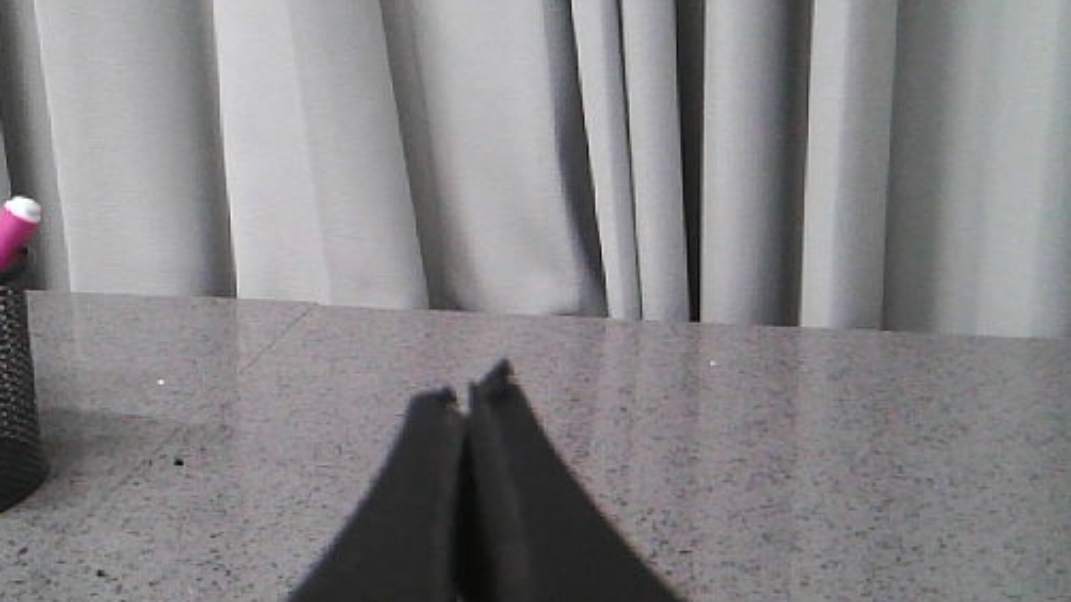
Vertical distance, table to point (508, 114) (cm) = 12.0
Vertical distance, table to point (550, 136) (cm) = 10.7
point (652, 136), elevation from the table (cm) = 11.0
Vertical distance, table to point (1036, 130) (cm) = 11.6
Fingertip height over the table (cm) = 15.1
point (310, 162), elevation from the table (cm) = 9.3
